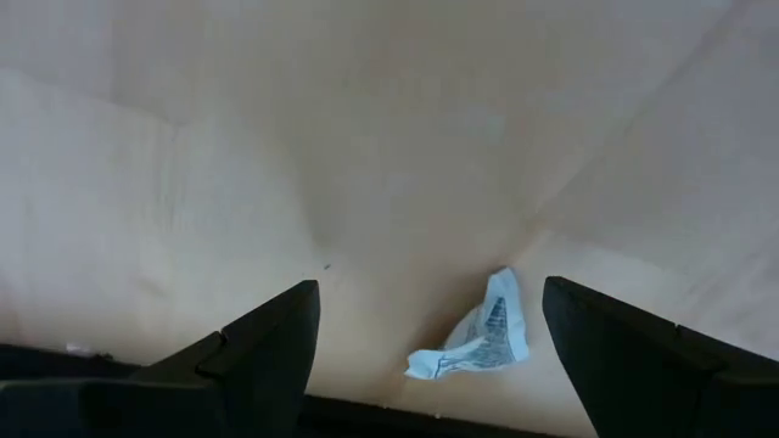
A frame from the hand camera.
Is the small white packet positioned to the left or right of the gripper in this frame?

right

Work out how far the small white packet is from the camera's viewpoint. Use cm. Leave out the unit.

12.9

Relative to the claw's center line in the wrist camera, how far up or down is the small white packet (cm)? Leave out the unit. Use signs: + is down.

+2.6

